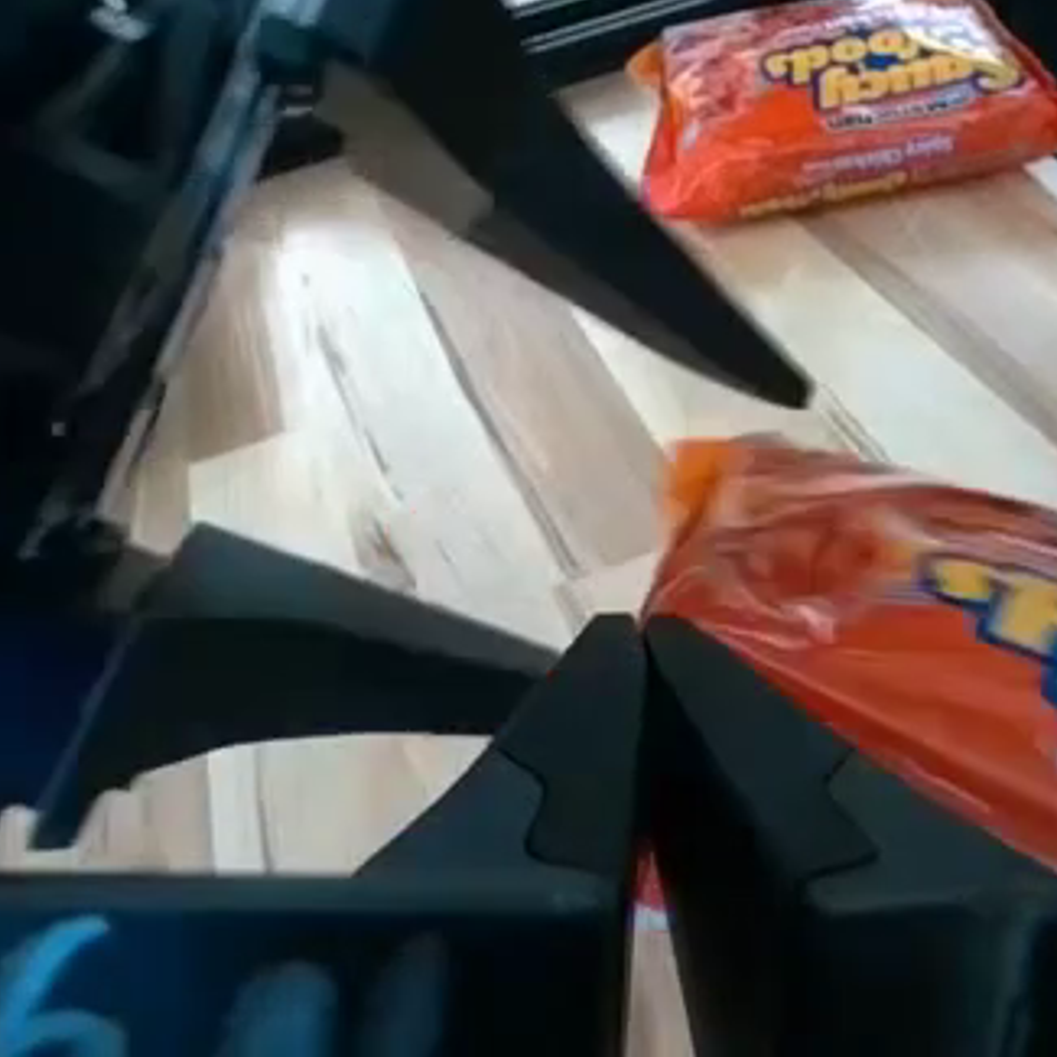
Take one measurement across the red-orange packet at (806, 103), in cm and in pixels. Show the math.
Physical size: about 13.5 cm
Edges: (656, 133), (1036, 58)
Apparent size = sqrt((1036 - 656)^2 + (133 - 58)^2) = 387 px
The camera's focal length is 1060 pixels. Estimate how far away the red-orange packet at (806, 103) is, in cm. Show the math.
Distance from the camera = focal length * physical size / apparent size = 1060 * 13.5 / 387 = 37.0 cm
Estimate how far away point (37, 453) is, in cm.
11.5
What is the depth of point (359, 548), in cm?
28.6
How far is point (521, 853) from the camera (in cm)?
6.0
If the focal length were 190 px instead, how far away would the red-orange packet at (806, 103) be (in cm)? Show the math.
Distance from the camera = focal length * physical size / apparent size = 190 * 13.5 / 387 = 6.6 cm
